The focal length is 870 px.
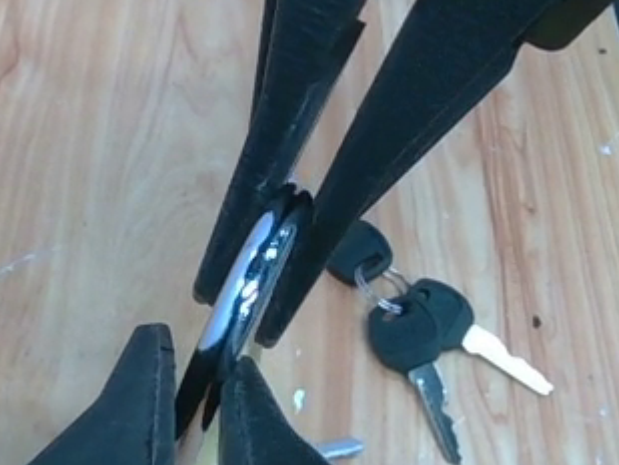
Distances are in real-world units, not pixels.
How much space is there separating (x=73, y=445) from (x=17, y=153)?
22.2 centimetres

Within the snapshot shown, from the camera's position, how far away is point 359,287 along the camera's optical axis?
0.289 m

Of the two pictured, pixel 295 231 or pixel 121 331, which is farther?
pixel 121 331

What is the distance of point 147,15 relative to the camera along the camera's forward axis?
0.346m

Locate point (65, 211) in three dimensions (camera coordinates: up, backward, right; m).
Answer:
(0.007, -0.288, -0.084)

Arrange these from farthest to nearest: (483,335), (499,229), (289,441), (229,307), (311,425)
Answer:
(499,229)
(483,335)
(311,425)
(229,307)
(289,441)

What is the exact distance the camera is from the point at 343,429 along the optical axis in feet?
0.865

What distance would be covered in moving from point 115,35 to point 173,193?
0.259ft

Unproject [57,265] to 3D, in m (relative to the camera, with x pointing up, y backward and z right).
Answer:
(-0.011, -0.276, -0.083)

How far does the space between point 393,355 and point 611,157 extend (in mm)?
133

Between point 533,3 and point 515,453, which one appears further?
point 515,453

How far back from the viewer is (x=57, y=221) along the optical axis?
28.5 cm

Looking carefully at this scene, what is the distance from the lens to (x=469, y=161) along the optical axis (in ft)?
1.094

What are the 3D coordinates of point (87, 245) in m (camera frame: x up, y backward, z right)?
(-0.004, -0.282, -0.074)

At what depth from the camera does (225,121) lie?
32.3 centimetres

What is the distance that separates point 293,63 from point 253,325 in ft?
0.138

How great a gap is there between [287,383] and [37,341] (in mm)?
79

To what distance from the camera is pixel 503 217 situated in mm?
321

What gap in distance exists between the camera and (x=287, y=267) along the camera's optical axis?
0.475 ft

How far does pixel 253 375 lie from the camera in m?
0.127

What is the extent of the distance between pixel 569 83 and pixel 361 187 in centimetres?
25.5

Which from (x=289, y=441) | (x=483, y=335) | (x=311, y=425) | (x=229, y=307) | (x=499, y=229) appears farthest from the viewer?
(x=499, y=229)

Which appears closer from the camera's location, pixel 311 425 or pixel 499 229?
pixel 311 425
